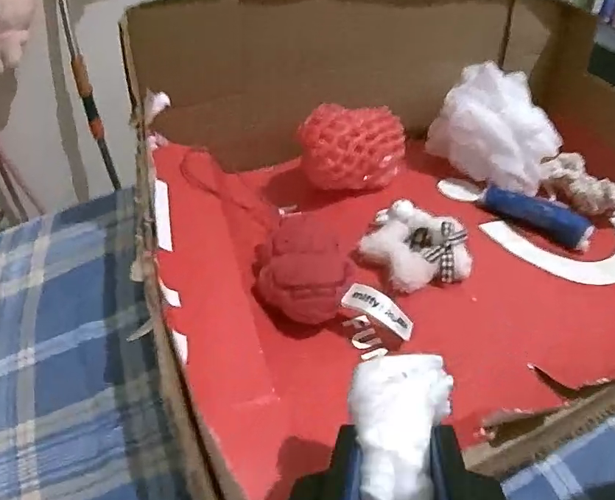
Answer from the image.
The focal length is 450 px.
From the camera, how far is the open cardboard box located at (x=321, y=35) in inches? 11.2 in
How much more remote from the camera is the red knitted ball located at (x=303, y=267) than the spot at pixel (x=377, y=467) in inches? 4.1 in
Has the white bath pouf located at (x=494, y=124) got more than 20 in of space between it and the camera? no
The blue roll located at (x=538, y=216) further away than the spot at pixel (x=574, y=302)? yes
